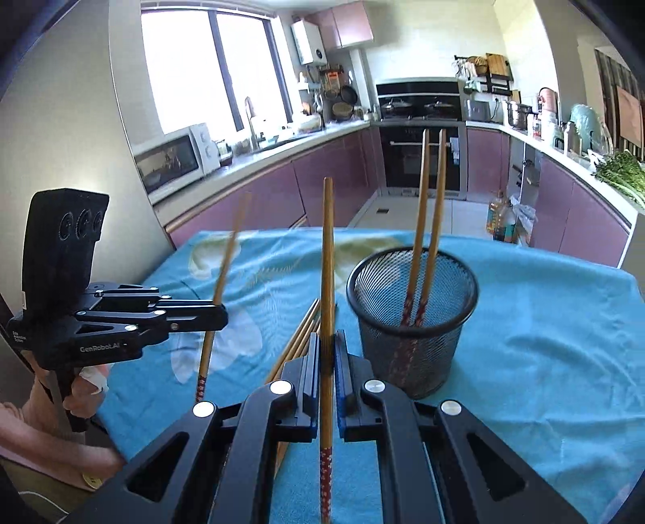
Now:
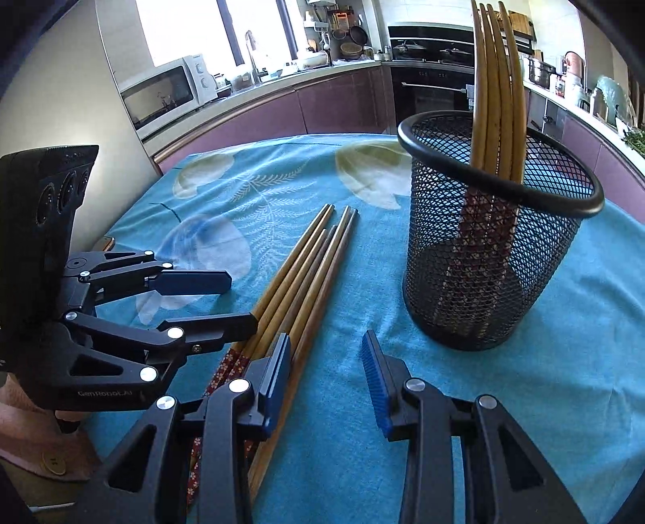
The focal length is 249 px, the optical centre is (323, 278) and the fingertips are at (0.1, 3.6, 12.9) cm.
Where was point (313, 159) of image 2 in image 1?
[305, 255]
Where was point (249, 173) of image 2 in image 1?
[255, 265]
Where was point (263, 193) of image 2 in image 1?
[267, 285]
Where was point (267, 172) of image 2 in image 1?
[269, 265]
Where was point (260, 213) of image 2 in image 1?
[266, 303]
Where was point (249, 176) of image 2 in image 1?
[255, 268]
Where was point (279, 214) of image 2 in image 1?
[280, 305]
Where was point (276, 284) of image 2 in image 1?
[281, 359]
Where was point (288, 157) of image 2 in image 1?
[286, 252]
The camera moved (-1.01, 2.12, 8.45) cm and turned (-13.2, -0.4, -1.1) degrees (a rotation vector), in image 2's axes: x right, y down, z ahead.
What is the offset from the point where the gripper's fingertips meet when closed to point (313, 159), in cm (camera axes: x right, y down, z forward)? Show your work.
Match in image 1: (305, 255)
Lens distortion: too large to triangulate
Depth ≈ 26.5 cm
Right of the camera ≈ -1.1 cm
Down from the camera ≈ -13.9 cm
Offset = (right, down, depth) − fingertips = (-1.1, -13.9, 26.5) − (0.1, 3.6, 12.9) = (-1.2, -17.5, 13.6) cm
Is that point where the fingertips would close? no
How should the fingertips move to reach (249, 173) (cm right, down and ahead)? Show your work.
Match in image 1: (255, 265)
Lens distortion: too large to triangulate
Depth ≈ 28.0 cm
Right of the camera ≈ -9.2 cm
Down from the camera ≈ -13.1 cm
Offset = (right, down, depth) − fingertips = (-9.2, -13.1, 28.0) − (0.1, 3.6, 12.9) = (-9.3, -16.7, 15.1) cm
Is that point where the fingertips would close? no
